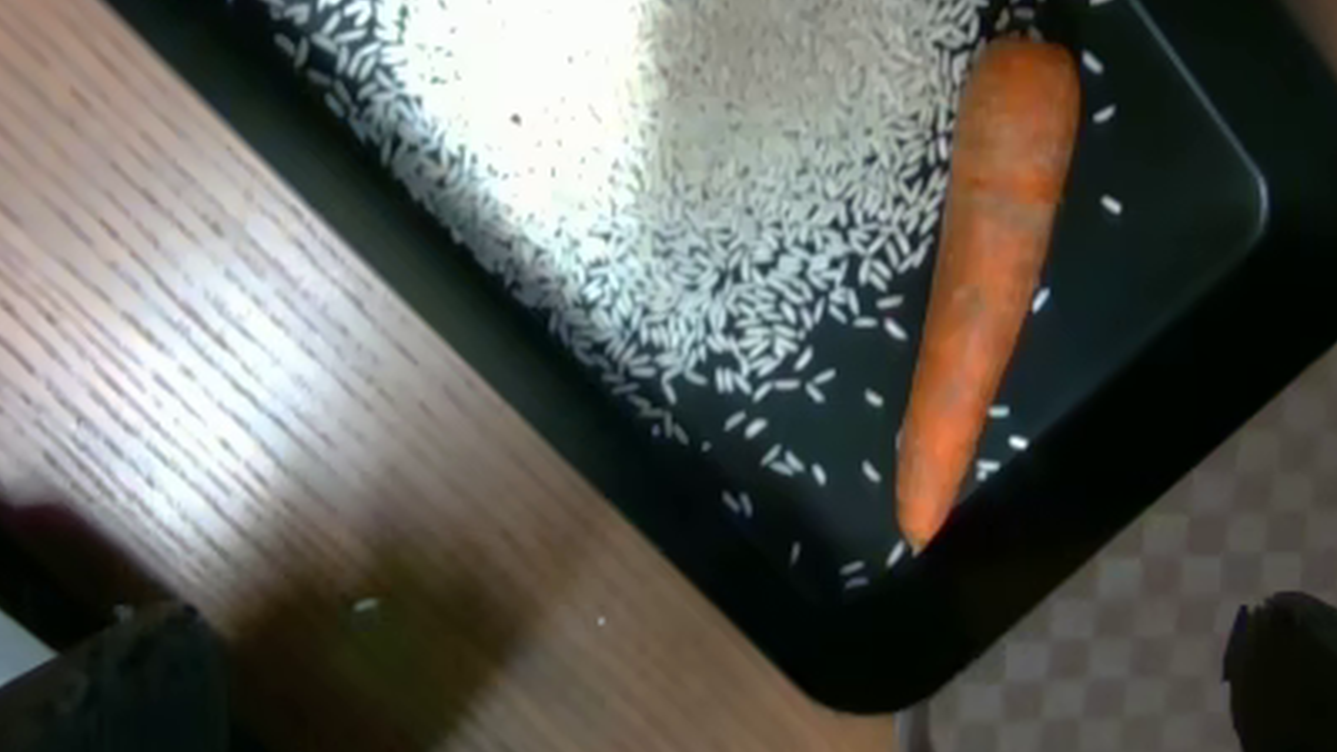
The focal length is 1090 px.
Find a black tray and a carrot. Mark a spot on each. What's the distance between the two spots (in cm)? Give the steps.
Black tray: at (1331, 218), depth ≈ 27.3 cm
Carrot: at (984, 272), depth ≈ 25.9 cm
Difference in the image plane ≈ 9.3 cm
Depth difference = 27.3 - 25.9 = 1.4 cm
Straight-line distance = sqrt(difference in the image plane^2 + depth difference^2) = sqrt(9.3^2 + 1.4^2) = 9.4 cm
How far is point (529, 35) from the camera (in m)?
0.256
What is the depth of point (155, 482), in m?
0.268
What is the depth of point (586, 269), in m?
0.269
